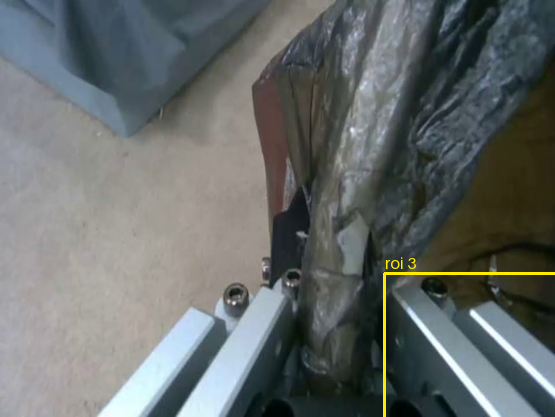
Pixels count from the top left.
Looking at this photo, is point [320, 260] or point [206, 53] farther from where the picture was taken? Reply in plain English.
Checking point [320, 260] against point [206, 53], the farther from the camera turns out to be point [206, 53].
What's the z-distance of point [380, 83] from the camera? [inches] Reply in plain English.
The camera is separated from point [380, 83] by 3.2 inches.
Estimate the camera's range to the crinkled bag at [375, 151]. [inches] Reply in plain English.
The crinkled bag at [375, 151] is at a depth of 3.2 inches.
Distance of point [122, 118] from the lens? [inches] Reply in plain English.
Measured from the camera, point [122, 118] is 20.9 inches away.
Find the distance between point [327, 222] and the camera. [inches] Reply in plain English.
The distance between the lens and point [327, 222] is 3.4 inches.
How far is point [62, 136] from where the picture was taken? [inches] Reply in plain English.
The depth at point [62, 136] is 21.7 inches.
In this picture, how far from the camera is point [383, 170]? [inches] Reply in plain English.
Point [383, 170] sits 3.2 inches from the camera.
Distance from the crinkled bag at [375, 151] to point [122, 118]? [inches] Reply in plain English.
A string stretched from point [122, 118] to the crinkled bag at [375, 151] would measure 22.1 inches.
